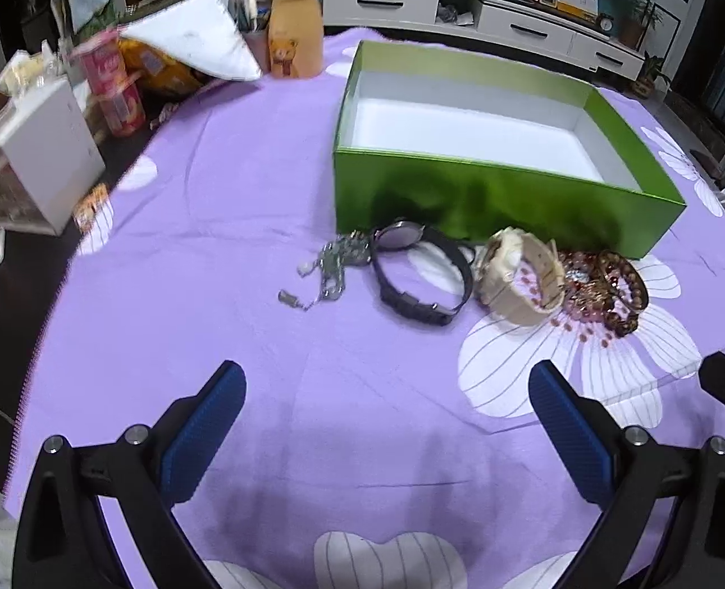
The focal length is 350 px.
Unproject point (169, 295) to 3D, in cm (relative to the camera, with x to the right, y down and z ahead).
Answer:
(-13.0, 0.3, 20.7)

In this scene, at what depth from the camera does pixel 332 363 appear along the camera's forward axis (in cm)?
19.1

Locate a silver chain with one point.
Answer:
(329, 267)

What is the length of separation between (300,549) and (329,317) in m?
0.136

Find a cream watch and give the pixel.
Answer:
(520, 273)

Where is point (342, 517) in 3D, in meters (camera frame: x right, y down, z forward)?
(-0.012, 0.114, 0.148)

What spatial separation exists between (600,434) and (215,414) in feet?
0.337

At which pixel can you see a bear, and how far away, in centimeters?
(283, 56), 33.6 centimeters

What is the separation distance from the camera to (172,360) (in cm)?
18.5

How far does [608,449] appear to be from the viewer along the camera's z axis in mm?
59

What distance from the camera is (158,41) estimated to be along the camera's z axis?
282mm

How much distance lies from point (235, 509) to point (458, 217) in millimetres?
220

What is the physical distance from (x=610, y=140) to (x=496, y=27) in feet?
5.611

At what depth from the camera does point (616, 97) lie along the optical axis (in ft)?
1.470

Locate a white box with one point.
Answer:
(43,160)

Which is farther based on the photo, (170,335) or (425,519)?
(170,335)

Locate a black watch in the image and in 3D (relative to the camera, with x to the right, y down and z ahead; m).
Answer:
(419, 267), at (0.037, -0.018, 0.226)

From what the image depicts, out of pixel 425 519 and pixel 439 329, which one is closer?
pixel 425 519

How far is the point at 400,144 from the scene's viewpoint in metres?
0.294

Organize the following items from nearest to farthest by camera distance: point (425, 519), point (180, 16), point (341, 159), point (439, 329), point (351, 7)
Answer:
1. point (425, 519)
2. point (341, 159)
3. point (439, 329)
4. point (180, 16)
5. point (351, 7)

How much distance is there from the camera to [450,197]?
0.200 m

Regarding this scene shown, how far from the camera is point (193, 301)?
0.206 meters
